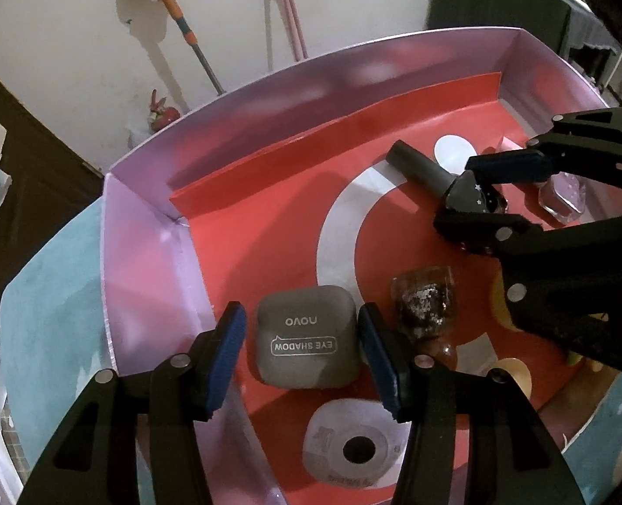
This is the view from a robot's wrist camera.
the camera and the point at (382, 276) more than 7 cm apart?
A. No B. Yes
Answer: B
In this picture, how far from the camera is the point at (362, 262)?
A. 25.3 cm B. 14.3 cm
Answer: B
Is the point at (430, 196) more distant from the camera than 7 cm?
A. No B. Yes
Answer: B
Find the real distance, not the image one, between the point at (335, 292) and the point at (315, 372).
A. 3.8 cm B. 6.0 cm C. 2.4 cm
Answer: A
